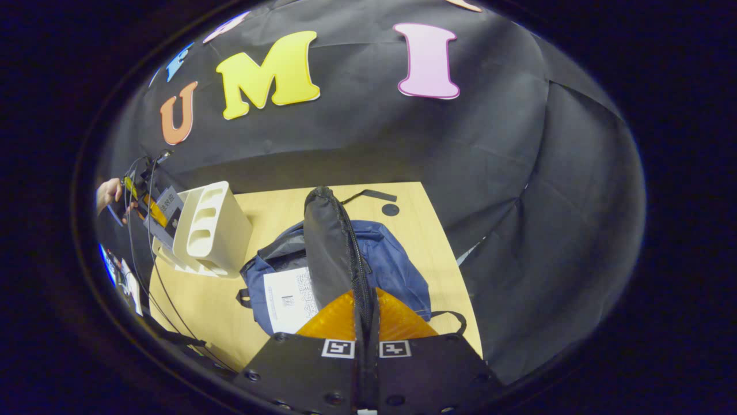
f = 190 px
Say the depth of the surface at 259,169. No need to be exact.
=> approx. 61 centimeters
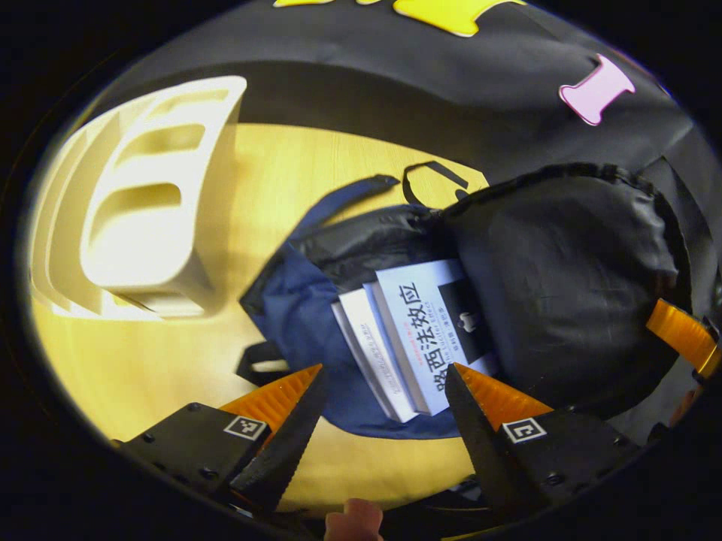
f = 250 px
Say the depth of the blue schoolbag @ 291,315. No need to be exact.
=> approx. 23 centimeters
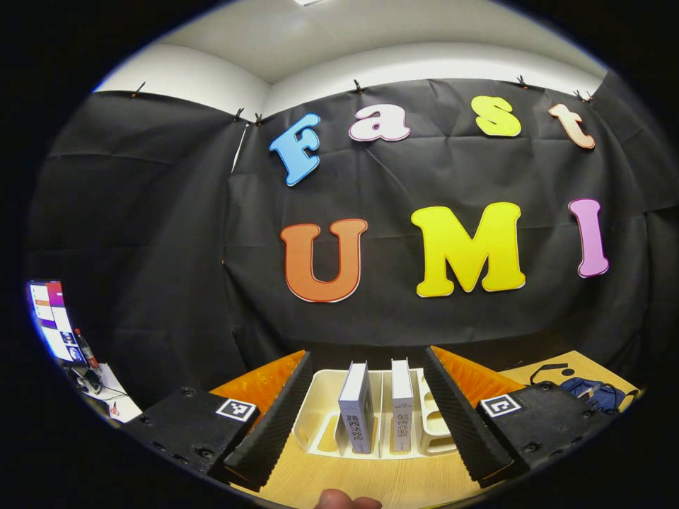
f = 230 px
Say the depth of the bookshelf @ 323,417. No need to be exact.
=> approx. 43 centimeters
